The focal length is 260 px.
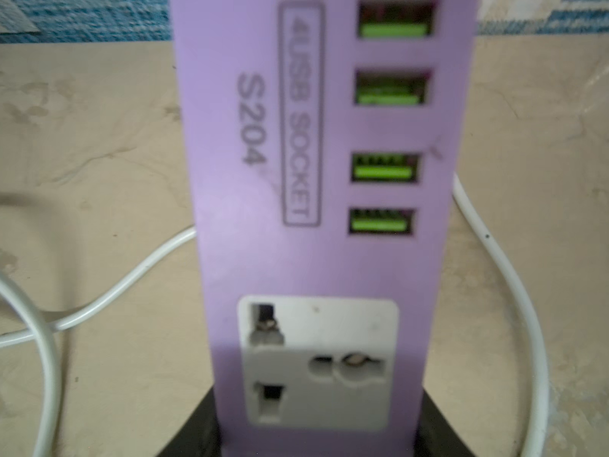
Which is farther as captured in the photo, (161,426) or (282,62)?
(161,426)

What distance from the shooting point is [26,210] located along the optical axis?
200mm

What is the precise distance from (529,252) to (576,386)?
0.248ft

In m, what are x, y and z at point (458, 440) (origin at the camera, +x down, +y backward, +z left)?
(0.047, -0.060, -0.037)

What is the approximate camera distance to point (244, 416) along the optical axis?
65mm

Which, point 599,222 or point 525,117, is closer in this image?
point 599,222

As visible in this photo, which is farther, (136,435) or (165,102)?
(165,102)

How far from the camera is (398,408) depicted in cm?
6.0

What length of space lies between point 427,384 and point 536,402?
0.199ft

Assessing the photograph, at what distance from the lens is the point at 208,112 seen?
50 mm

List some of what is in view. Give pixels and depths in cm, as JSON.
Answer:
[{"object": "purple power strip", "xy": [310, 178], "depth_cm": 5.1}]

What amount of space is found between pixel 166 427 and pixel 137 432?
0.058ft

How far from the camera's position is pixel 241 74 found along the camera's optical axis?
4.8 cm

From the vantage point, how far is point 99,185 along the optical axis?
0.200 m

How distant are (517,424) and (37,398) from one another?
28.9cm

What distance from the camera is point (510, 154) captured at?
0.181m

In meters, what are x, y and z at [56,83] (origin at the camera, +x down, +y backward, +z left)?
(-0.116, -0.228, 0.211)

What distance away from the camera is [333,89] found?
0.048 meters
